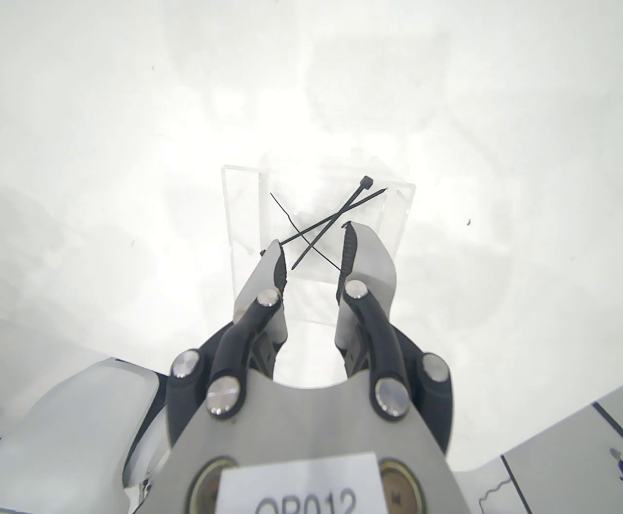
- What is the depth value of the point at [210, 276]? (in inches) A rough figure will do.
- The point at [210, 276] sits about 8 inches away.
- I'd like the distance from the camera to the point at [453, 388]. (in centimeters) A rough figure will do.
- About 21 centimeters from the camera.
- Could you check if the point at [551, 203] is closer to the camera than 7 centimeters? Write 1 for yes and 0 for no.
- 0
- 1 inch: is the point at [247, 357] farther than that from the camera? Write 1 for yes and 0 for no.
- 1
